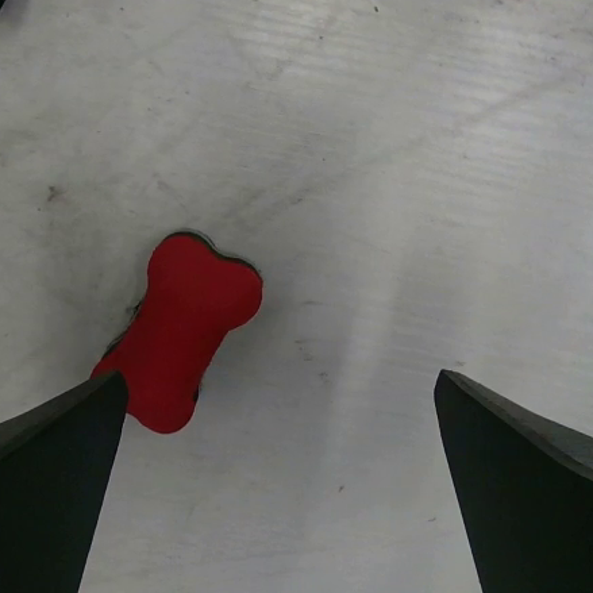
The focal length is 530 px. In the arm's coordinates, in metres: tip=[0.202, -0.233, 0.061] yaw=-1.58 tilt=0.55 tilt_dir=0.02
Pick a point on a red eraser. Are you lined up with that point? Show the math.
Red eraser: pixel (203, 293)
Spot straight below the gripper: (284, 321)
Error right in the image ≈ -0.026 m
Error up in the image ≈ 0.017 m
Image right, in the arm's axes = (cos(yaw), sin(yaw)) = (cos(-1.58), sin(-1.58)) = (-0.009, -1.000)
Image up, in the arm's axes = (-sin(yaw), cos(yaw)) = (1.000, -0.009)
Move = error right × image right + error up × image up = -0.026 × (-0.009, -1.000) + 0.017 × (1.000, -0.009) = (0.017, 0.026) m
Goal = tip + move = (0.202, -0.233) + (0.017, 0.026) = (0.219, -0.207) m
Distance to move = √(0.017² + 0.026²) = 0.031 m
Lined up (within 0.02 m)? 0.031 ≥ 0.02, so no
